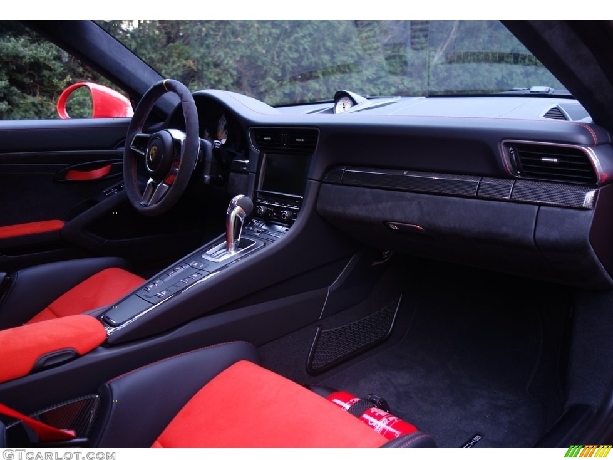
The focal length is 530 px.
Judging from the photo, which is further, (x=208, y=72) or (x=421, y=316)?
(x=208, y=72)

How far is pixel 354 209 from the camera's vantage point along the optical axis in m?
1.91

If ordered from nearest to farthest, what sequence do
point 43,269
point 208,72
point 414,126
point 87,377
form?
point 87,377, point 414,126, point 43,269, point 208,72

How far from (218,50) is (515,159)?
184 cm

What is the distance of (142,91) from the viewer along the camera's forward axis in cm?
252

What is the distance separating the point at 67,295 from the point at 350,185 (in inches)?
49.0

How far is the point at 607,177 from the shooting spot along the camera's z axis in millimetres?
1383

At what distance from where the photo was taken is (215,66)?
112 inches

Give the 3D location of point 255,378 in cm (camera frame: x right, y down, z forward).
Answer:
(-15, 43, 151)

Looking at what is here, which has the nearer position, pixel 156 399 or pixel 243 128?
pixel 156 399

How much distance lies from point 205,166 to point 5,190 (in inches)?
36.3

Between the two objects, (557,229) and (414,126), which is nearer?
(557,229)

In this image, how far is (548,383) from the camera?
196 centimetres

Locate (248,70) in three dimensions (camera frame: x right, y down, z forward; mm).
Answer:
(-305, -836, 2777)

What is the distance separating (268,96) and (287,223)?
0.94 metres

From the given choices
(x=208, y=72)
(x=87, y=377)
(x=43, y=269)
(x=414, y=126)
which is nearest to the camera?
(x=87, y=377)

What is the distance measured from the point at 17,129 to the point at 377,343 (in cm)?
185

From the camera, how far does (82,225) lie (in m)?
2.53

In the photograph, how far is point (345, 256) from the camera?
2174mm

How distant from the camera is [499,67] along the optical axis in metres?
2.00

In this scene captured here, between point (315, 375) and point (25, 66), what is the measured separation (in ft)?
6.44

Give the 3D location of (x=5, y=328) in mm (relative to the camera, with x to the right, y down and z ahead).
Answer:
(-1160, 377, 2035)

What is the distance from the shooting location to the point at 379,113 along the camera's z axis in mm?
2076
